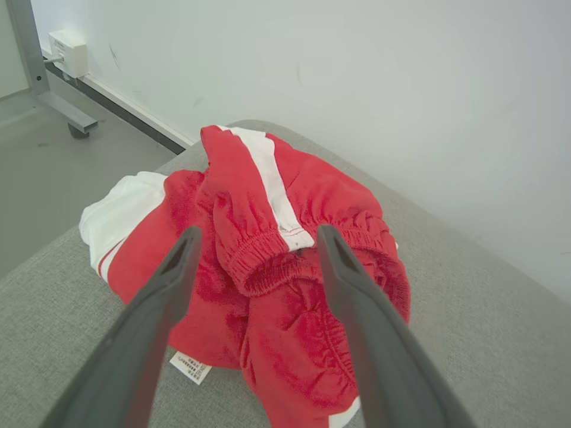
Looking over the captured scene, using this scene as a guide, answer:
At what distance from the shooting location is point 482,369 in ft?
0.91

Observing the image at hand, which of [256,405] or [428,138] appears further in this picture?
[428,138]

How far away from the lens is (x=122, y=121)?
859 millimetres

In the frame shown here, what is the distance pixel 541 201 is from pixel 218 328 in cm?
57.5

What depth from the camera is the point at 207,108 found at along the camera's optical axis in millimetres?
652

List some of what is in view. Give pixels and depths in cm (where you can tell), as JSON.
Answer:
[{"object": "caster", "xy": [78, 134], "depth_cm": 72.7}, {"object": "white wall box", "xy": [68, 53]}, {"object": "garment", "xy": [280, 238], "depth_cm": 18.0}]

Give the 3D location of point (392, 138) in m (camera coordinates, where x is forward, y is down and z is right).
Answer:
(0.538, -0.136, 0.191)

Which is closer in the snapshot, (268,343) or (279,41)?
(268,343)

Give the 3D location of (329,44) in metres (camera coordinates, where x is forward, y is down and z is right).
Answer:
(0.496, -0.284, 0.074)

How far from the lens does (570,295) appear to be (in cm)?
55.8

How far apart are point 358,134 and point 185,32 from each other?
1.333 feet

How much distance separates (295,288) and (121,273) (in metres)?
0.12

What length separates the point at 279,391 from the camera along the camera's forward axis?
0.17 metres

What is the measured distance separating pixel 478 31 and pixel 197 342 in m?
0.53

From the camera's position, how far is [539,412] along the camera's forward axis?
0.881 ft

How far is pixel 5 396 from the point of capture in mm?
151

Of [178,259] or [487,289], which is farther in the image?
[487,289]

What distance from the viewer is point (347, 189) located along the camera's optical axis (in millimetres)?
237
